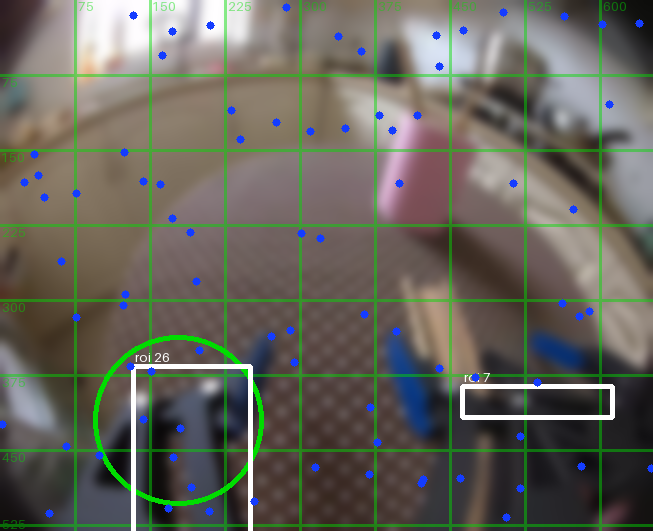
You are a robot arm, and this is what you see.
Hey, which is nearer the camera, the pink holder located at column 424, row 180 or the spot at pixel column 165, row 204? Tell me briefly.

The pink holder located at column 424, row 180 is closer to the camera.

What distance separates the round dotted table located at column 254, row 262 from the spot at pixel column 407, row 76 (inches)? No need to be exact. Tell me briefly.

~10 in

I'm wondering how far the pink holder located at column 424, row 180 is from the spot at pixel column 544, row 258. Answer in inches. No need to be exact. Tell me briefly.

They're about 10 in apart.

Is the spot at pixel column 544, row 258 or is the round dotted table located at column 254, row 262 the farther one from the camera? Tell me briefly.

Farther: the spot at pixel column 544, row 258

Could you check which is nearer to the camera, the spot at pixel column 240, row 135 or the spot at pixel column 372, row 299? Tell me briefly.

The spot at pixel column 372, row 299 is in front.

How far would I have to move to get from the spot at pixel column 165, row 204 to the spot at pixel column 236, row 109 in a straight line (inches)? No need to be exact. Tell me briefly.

17 in or so.

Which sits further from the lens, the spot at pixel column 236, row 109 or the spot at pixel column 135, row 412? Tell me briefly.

The spot at pixel column 236, row 109.

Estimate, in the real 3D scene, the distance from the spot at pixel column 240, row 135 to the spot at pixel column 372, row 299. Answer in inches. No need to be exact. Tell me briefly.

Roughly 36 in.

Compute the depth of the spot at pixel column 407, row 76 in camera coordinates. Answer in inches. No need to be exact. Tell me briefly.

That's 8 in.

